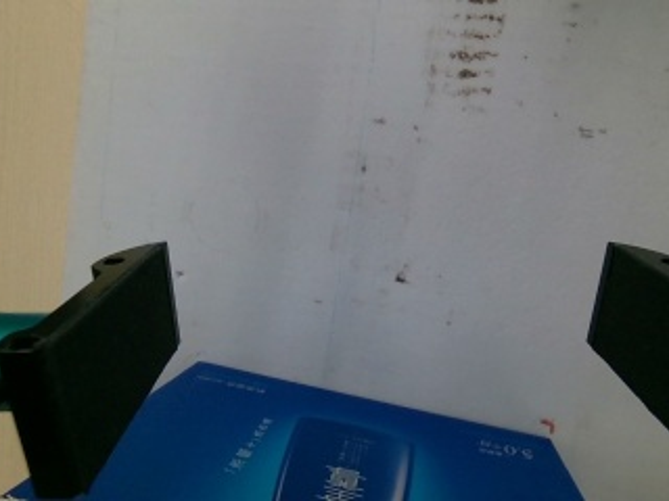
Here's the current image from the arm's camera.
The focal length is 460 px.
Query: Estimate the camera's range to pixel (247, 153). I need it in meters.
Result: 0.307 meters
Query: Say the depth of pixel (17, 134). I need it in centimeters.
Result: 35.1 centimeters
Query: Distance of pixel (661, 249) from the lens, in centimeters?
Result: 27.1 centimeters
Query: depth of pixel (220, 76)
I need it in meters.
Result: 0.305 meters
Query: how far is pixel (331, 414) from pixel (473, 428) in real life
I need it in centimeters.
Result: 9.3 centimeters
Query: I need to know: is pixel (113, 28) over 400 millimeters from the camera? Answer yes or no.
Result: no
